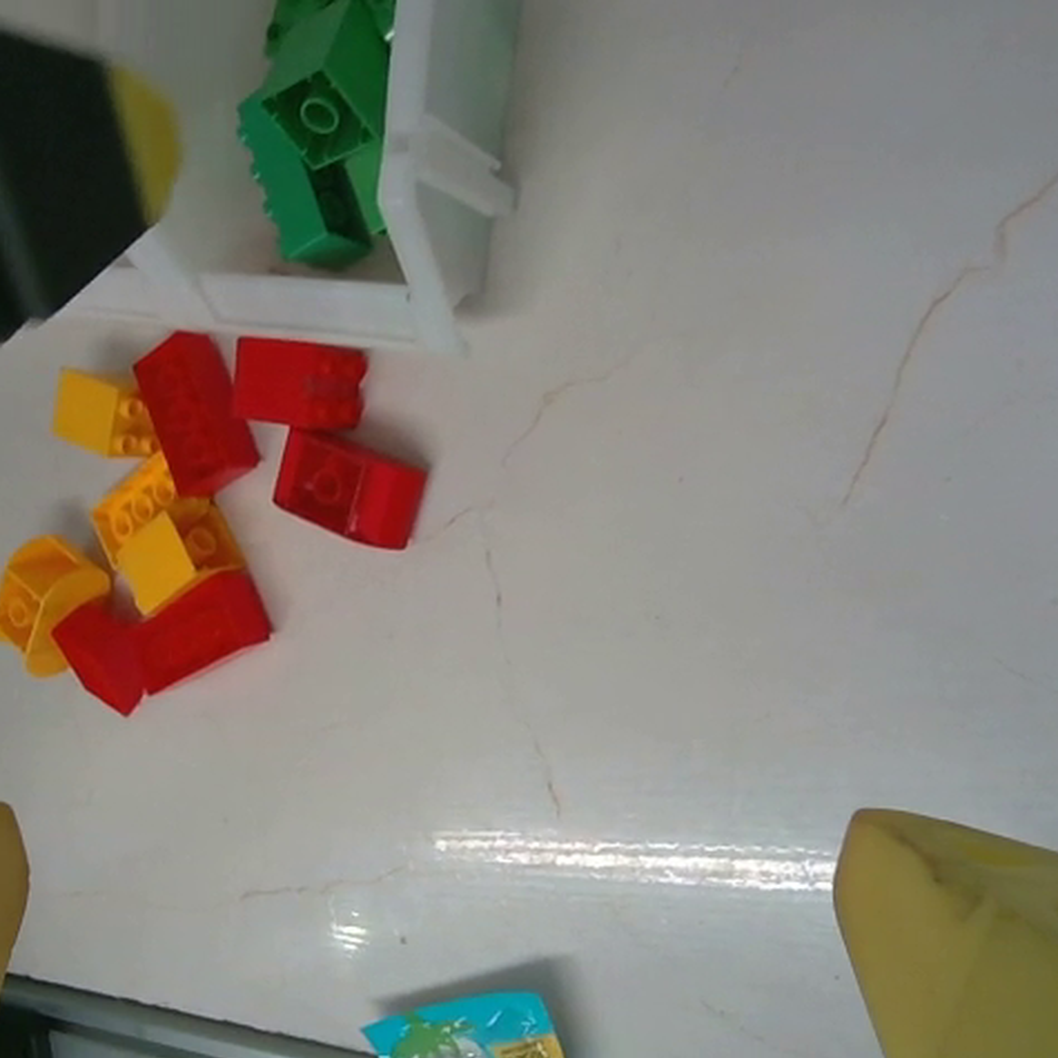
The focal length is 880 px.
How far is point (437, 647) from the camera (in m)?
0.34
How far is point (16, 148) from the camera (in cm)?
17.6
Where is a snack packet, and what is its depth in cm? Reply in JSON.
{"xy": [500, 1030], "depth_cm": 32.8}
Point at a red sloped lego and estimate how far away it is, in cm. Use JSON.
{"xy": [183, 377], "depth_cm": 36.9}
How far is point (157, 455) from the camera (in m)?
0.39
